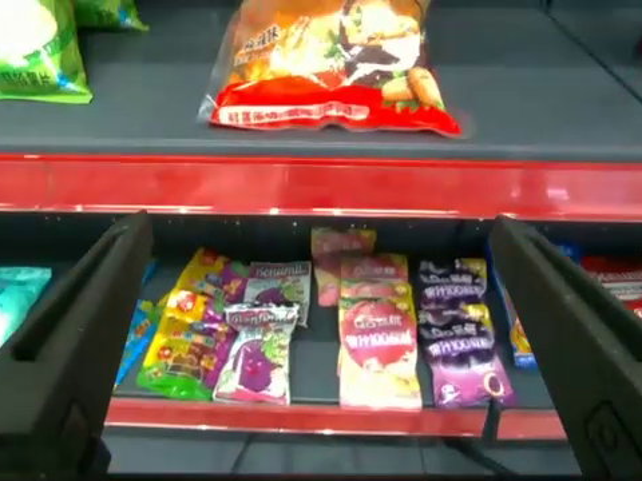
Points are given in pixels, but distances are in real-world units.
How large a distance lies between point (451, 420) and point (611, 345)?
584 millimetres

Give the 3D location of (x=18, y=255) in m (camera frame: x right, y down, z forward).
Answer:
(-0.517, 0.027, 0.717)

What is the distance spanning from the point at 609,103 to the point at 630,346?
0.345m

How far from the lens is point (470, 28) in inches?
18.52

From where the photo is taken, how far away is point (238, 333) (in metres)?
0.637

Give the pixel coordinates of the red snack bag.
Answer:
(332, 59)

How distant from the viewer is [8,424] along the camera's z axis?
0.202 feet

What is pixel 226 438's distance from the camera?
91.5 cm

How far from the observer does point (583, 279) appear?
103 millimetres

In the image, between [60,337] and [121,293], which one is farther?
[121,293]

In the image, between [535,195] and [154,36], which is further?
[154,36]

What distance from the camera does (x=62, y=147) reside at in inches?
11.50

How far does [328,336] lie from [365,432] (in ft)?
0.470

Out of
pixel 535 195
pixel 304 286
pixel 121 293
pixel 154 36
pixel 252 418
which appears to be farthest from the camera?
pixel 304 286

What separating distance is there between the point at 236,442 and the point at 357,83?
834mm

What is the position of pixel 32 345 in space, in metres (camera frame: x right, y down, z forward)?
(-0.053, 0.019, 0.077)

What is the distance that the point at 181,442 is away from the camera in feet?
2.961

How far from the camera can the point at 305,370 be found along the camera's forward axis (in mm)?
629
